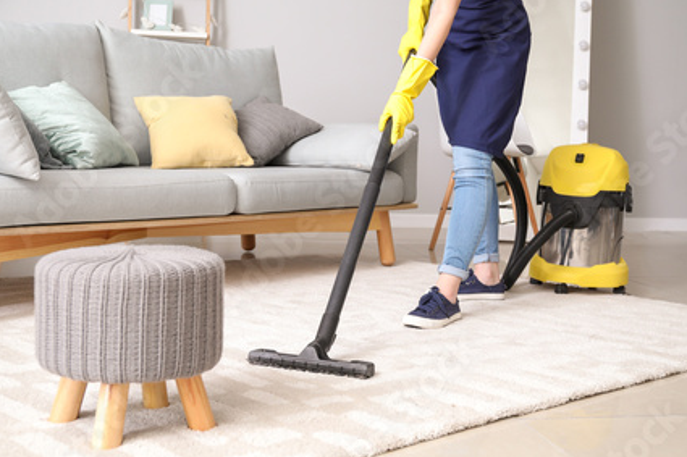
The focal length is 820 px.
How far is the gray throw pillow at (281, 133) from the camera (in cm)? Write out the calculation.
Endpoints: (254, 164), (319, 123)
Physical span ~ 30.3 cm
Span in the image = sqrt((319 - 254)**2 + (164 - 123)**2) = 77 px
Depth = focal length * physical span / span in the image = 820 * 30.3 / 77 = 322.7 cm
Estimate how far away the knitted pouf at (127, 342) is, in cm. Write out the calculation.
Endpoints: (114, 243), (113, 448)
Physical span ~ 31.3 cm
Span in the image = sqrt((114 - 113)**2 + (448 - 243)**2) = 205 px
Depth = focal length * physical span / span in the image = 820 * 31.3 / 205 = 125.2 cm
